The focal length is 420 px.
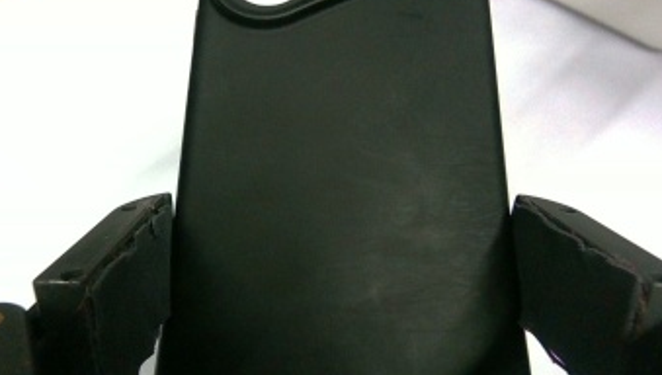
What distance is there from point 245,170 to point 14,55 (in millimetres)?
253

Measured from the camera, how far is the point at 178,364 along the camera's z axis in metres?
0.07

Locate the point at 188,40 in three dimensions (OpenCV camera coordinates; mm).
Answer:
(-90, -92, 263)

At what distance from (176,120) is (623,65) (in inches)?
10.51

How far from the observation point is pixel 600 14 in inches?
11.07

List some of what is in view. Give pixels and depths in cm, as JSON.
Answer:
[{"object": "black case", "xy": [340, 196], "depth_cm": 8.6}]

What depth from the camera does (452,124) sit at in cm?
9.3

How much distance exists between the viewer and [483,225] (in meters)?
0.09

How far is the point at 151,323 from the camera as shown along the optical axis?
0.241ft

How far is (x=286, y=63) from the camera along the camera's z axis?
9.1cm

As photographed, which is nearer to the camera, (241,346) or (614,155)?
(241,346)

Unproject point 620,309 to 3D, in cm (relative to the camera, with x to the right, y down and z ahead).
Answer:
(4.2, 1.8, 6.3)

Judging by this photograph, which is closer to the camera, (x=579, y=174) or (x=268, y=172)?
(x=268, y=172)

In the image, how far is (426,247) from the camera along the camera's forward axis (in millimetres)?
85

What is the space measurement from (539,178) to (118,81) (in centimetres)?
24.0

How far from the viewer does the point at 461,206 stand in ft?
0.29

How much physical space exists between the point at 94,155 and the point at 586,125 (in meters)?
0.27

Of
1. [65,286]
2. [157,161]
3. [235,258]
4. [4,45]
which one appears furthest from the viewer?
[4,45]
